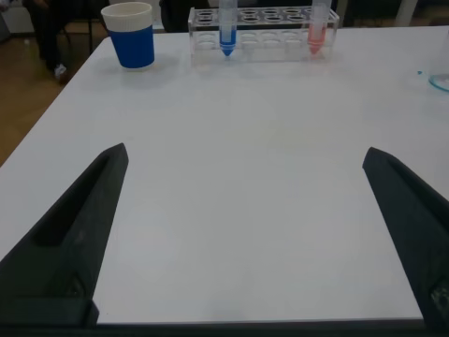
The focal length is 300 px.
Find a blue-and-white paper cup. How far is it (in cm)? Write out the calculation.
Location: (127, 17)
Edges: (110, 37), (151, 34)
Size in the image = √((151 - 110)² + (37 - 34)²) = 41 px
Actual size ≈ 6.3 cm
Distance = focal length × actual size / size in the image = 300 × 6.3 / 41 = 46.1 cm
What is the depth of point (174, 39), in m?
0.600
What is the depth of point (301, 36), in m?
0.569
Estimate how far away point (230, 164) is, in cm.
33.0
